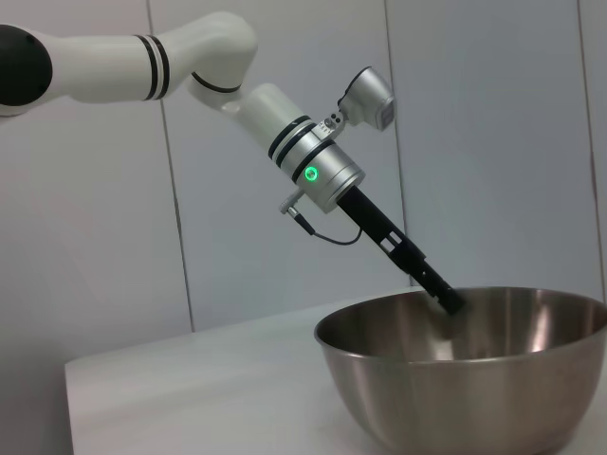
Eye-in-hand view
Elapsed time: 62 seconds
Estimate the distance from the camera to the spot at pixel (570, 146). In millimetres, please. Use a full sentence.
From the viewpoint of this photo, the spot at pixel (570, 146) is 690 millimeters away.
I need to know which of the spot at pixel (165, 58) and the bowl at (469, 374) is farther from the camera. Use a full sentence.
As for the spot at pixel (165, 58) and the bowl at (469, 374), the farther away is the spot at pixel (165, 58).
How far is the spot at pixel (577, 49) from me, looking through this camera? In millimetres, please. Use a full sentence.
Looking through the camera, the spot at pixel (577, 49) is about 661 millimeters away.
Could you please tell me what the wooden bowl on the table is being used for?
The bowl is metal, not wooden.
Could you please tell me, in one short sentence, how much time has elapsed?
The elapsed time is 62 seconds.
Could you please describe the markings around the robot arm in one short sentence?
The arm has dark bands running around it.
Tell me the distance from the camera to the spot at pixel (51, 347). In millimetres, please. Use a full sentence.
From where the picture was taken, the spot at pixel (51, 347) is about 794 millimeters away.
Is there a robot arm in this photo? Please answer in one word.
Yes
